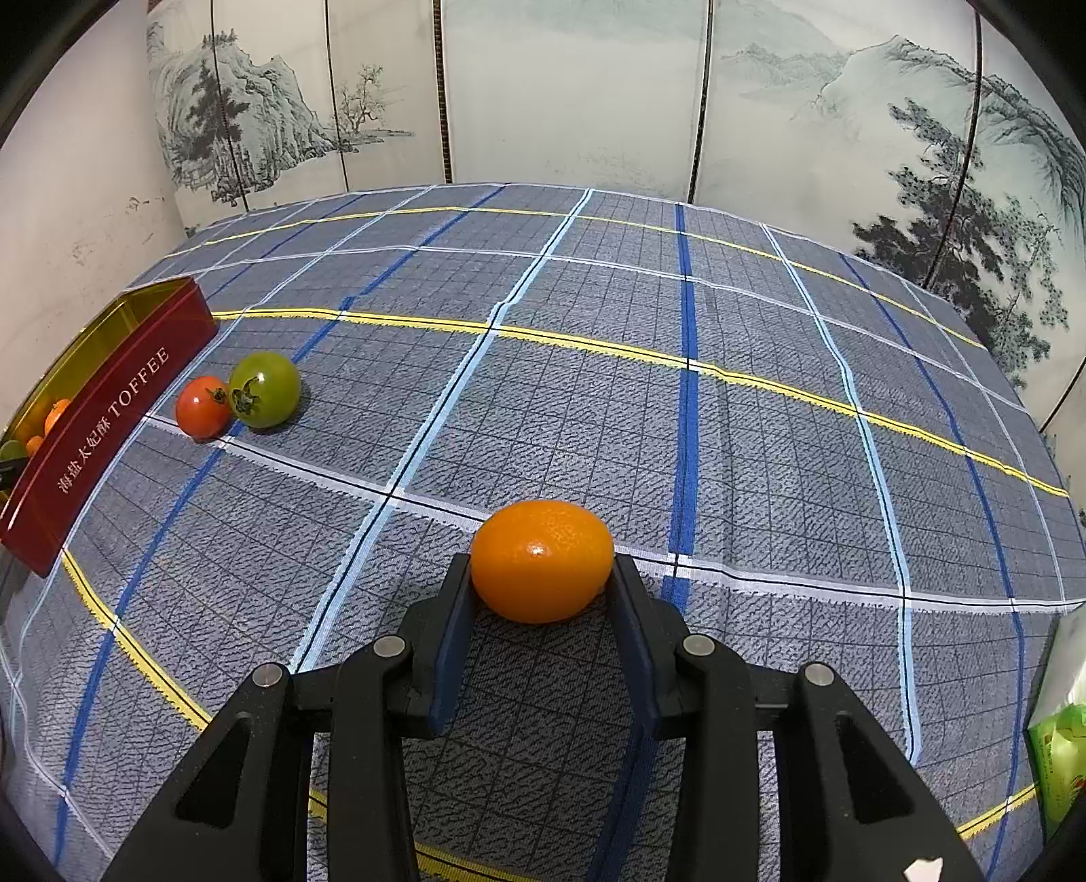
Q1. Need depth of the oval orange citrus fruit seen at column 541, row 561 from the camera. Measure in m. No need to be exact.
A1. about 0.10 m

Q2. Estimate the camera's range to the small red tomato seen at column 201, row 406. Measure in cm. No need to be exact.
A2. about 15 cm

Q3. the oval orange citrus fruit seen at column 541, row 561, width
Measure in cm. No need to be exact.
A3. about 4 cm

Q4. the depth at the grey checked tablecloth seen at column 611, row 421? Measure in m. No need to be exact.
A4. about 0.17 m

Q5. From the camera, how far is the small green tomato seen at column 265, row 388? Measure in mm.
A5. about 150 mm

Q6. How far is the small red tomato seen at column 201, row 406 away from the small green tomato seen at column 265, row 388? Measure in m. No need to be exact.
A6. about 0.04 m

